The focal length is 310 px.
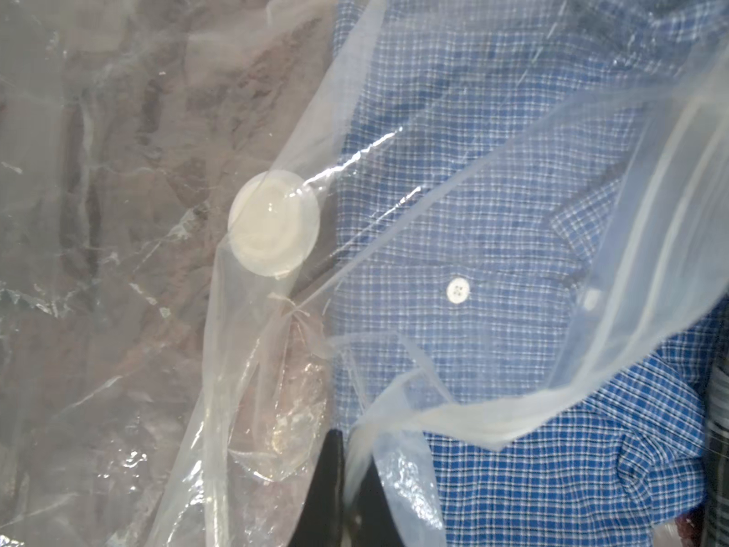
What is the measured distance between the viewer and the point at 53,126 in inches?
6.38

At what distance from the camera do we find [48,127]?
6.37 inches

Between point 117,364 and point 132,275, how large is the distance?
0.047 metres

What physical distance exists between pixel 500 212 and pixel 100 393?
0.774 ft

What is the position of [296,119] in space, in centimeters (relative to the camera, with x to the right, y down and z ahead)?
(-4.0, -8.3, 17.4)

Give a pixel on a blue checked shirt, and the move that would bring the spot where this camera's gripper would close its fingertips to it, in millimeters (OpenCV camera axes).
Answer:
(482,189), offset (66, -91, 67)

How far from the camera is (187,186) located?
0.169 metres

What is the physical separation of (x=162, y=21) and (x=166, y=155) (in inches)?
2.86

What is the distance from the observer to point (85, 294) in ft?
0.535

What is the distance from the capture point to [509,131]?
6.48 inches

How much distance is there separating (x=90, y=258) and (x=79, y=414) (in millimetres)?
81

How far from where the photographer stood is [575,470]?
0.606 ft

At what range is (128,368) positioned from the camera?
16.5cm

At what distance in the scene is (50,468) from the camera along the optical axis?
15.9 centimetres

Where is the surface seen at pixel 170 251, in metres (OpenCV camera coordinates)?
(-0.110, -0.012, 0.168)
